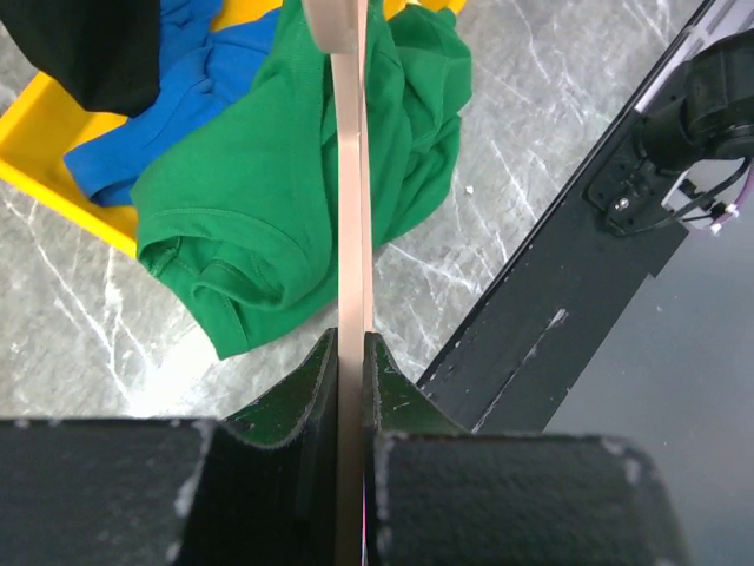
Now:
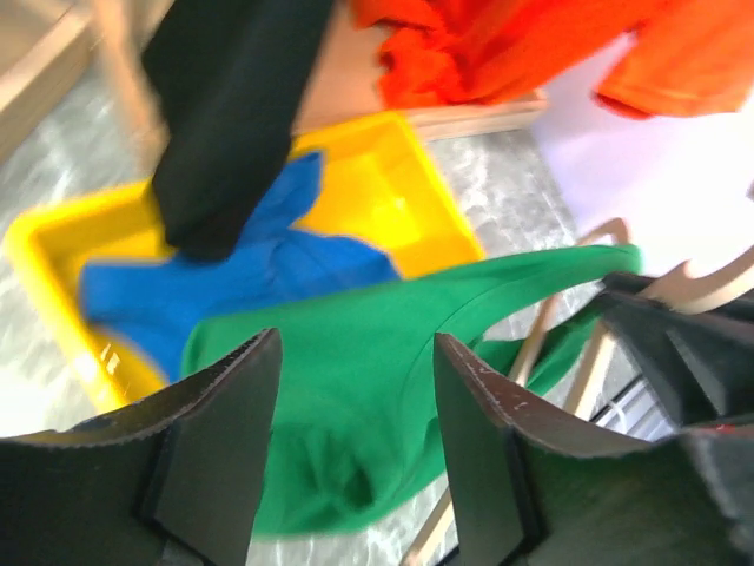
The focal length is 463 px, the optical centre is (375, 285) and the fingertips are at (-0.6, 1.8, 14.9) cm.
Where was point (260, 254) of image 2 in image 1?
[184, 72]
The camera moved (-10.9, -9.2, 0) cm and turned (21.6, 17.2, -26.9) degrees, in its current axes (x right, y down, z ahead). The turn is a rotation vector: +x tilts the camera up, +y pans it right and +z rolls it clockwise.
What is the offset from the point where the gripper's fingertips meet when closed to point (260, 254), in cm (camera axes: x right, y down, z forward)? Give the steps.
In image 1: (184, 72)
Lens distortion: small
With the camera's turn undone = (184, 72) rotated by (-21.6, -17.2, 26.9) degrees = (126, 146)
Disparity in x = 126 - 260 = -134 px
Pixels from centre = 126 - 375 = -249 px
Depth = (focal length · move right - pixels from centre · move ahead) / disparity = (463 · (-10.9) - (-249) · 0) / (-134) = (-5046.7 - 0) / (-134) = -5046.7 / (-134) = 37.7 cm
Right of the camera = (x - centre x) · depth / focal length = (260 - 375) · 37.7 / 463 = -9.4 cm
Down from the camera = (y - centre y) · depth / focal length = (254 - 285) · 37.7 / 463 = -2.5 cm
Offset = (right, down, depth) - fingertips = (-9.4, -2.5, 37.7) - (-0.6, 1.8, 14.9) = (-8.8, -4.3, 22.8) cm
Would closing now pinch that exact spot? no
